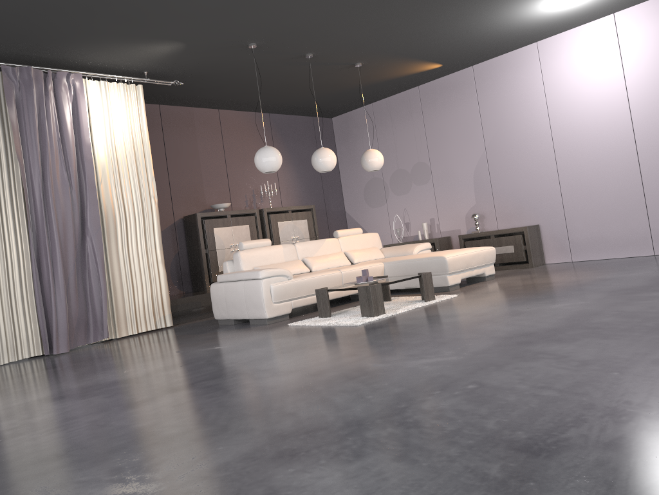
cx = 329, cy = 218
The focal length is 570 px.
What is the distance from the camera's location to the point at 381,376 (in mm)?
2795

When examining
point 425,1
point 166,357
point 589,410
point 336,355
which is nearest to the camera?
point 589,410

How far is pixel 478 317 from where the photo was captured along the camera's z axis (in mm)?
4164

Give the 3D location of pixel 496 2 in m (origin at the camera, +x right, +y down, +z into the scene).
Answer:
(1.80, -2.33, 6.14)

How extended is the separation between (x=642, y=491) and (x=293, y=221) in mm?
7839

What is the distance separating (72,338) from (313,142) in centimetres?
563

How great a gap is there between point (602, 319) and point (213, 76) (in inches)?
215

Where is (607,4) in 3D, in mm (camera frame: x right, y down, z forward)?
(3255, -2510, 6681)

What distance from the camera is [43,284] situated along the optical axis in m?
5.55

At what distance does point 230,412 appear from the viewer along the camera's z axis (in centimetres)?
254

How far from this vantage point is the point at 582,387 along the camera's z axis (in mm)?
2180

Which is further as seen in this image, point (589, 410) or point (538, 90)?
point (538, 90)

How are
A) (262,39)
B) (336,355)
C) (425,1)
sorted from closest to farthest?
(336,355)
(425,1)
(262,39)

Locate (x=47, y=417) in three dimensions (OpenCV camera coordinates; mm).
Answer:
(-1452, 1021, 2933)

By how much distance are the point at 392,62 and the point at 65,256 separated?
15.5ft

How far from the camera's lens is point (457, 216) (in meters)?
8.79

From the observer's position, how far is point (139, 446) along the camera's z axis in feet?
7.29

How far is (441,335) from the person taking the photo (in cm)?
366

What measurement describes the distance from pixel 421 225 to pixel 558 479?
7.90 metres

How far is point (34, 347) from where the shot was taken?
5.55 metres

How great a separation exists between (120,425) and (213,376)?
84 cm

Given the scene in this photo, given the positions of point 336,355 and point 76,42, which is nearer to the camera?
point 336,355

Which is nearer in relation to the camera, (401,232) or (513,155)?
(513,155)
